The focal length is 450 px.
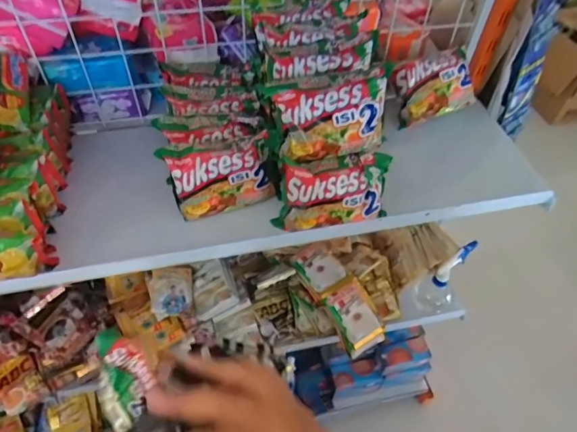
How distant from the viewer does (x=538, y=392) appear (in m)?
1.47

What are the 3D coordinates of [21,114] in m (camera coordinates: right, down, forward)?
(-0.367, -0.140, 0.624)

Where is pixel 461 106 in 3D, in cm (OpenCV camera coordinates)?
(30.6, -19.3, 80.1)

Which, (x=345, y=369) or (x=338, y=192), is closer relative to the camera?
(x=338, y=192)

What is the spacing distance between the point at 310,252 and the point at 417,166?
336 millimetres

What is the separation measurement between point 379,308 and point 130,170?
59.8cm

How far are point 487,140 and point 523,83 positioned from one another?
12.2 cm

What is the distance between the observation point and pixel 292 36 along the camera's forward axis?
626 mm

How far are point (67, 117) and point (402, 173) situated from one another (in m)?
0.74

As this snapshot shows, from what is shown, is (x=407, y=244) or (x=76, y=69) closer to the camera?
(x=76, y=69)

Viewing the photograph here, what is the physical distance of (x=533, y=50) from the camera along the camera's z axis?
0.76 m

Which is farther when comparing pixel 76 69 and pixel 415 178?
pixel 415 178

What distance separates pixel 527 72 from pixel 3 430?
4.522 feet

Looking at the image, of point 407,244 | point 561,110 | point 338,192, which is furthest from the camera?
point 561,110

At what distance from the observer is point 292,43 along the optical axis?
2.050 ft

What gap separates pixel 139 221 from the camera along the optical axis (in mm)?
981

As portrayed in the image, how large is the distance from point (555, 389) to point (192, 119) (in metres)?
1.47

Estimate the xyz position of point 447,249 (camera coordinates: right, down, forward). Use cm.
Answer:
(35.6, 7.5, 101.7)

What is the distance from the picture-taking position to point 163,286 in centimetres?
90.8

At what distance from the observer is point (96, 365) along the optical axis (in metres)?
0.87

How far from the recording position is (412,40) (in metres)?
0.82

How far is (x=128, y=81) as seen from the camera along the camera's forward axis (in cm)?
73.2

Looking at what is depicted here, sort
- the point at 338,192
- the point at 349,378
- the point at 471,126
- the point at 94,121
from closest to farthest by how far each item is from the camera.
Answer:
the point at 338,192, the point at 94,121, the point at 471,126, the point at 349,378
